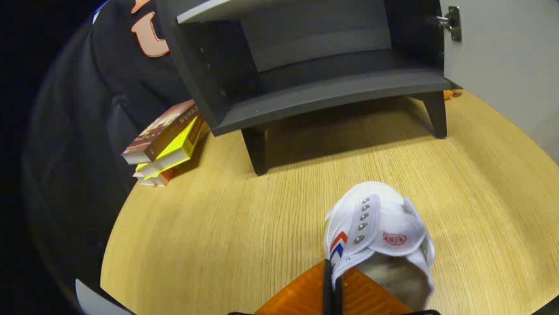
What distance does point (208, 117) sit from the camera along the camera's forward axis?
31.8cm

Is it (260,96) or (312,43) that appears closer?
(260,96)

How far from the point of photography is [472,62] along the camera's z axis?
15.0 centimetres

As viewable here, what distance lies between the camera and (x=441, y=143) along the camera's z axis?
0.982 feet

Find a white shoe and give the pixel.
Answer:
(378, 236)

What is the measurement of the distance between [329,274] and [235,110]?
0.32 meters

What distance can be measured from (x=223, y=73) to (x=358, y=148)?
0.29 m

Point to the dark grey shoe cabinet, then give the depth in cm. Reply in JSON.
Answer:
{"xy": [316, 94], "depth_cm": 30.1}

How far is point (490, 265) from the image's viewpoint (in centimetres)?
12.1

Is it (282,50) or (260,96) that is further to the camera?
(282,50)

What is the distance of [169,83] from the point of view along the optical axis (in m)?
0.69

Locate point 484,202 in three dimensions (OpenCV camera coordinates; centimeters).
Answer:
(27.0, 6.5, 18.4)

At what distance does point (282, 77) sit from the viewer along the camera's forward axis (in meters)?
0.44

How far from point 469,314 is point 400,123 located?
40.5 centimetres

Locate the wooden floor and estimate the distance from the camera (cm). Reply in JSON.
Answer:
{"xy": [223, 233], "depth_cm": 32.5}

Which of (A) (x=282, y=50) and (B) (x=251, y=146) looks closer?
(B) (x=251, y=146)

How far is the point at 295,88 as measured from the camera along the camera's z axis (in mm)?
351

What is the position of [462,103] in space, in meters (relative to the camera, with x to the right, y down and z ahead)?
(0.423, -0.168, 0.365)

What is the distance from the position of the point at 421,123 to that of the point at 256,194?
35.6cm

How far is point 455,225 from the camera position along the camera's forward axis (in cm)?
18.6
